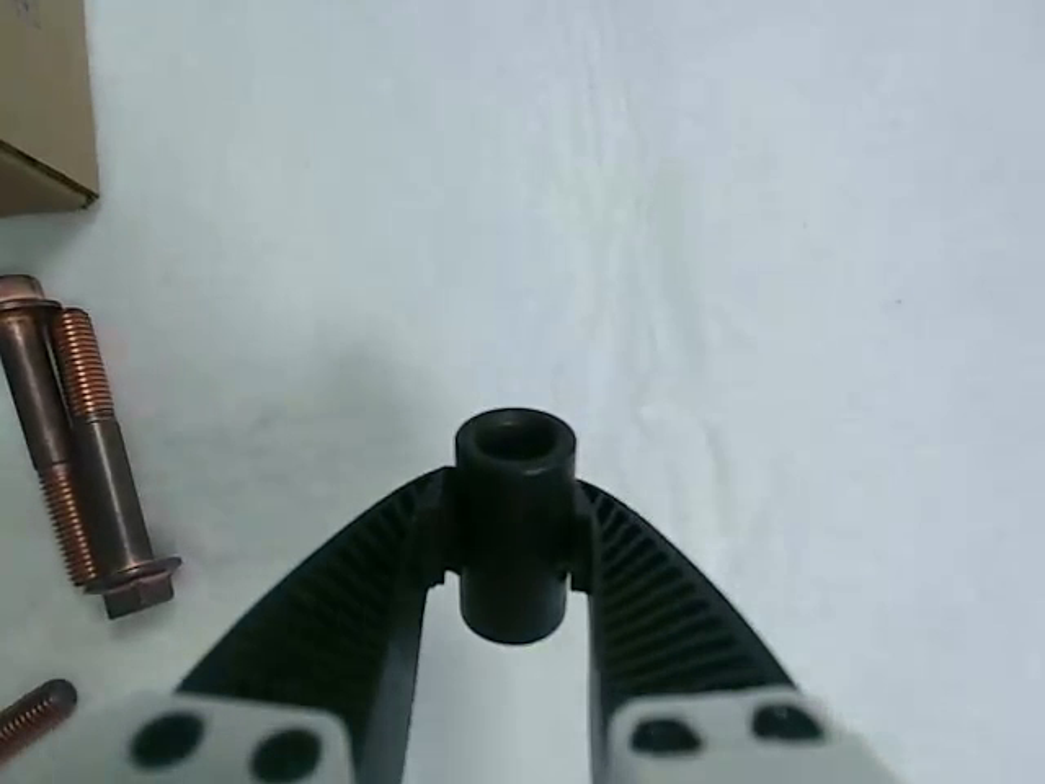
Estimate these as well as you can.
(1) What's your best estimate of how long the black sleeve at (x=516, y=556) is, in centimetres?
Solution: Around 4.3 centimetres.
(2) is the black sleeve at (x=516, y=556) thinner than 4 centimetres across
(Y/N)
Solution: Y.
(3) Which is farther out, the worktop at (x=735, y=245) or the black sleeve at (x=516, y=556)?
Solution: The worktop.
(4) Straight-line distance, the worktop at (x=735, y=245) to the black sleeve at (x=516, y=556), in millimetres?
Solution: Around 101 millimetres.
